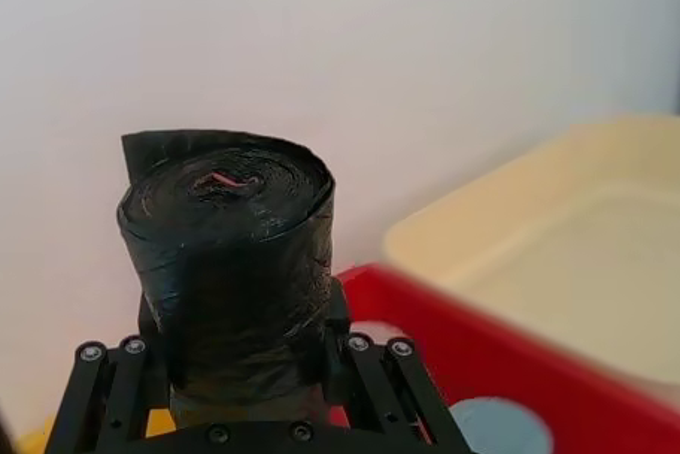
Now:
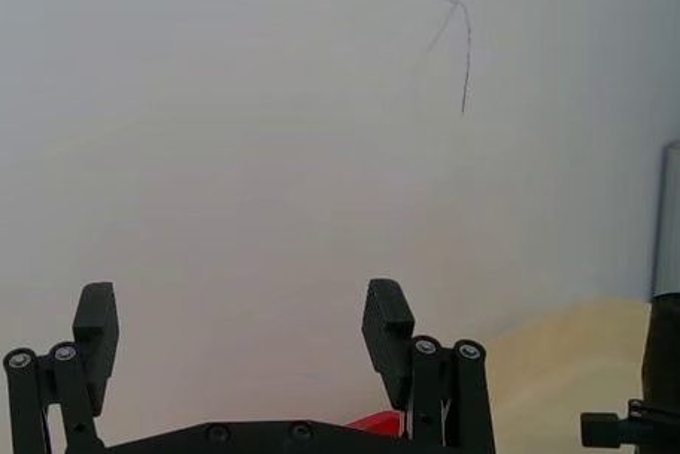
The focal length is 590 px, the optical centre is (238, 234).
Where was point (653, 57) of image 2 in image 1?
out of view
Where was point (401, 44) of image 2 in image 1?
out of view
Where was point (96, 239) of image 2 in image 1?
[47, 47]
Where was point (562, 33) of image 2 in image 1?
out of view
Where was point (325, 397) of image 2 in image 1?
[351, 217]
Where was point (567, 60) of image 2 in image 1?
out of view
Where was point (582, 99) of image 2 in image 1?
out of view
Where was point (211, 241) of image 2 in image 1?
[192, 41]
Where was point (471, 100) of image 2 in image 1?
out of view
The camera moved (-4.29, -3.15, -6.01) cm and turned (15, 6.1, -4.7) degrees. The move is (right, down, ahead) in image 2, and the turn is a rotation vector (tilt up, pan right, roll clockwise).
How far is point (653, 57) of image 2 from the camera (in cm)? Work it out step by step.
Same point in image 1: out of view, so can't triangulate
Depth by eye ≈ 74.1 cm
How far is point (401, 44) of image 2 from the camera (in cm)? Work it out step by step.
Same point in image 1: out of view, so can't triangulate
Depth by eye ≈ 51.5 cm
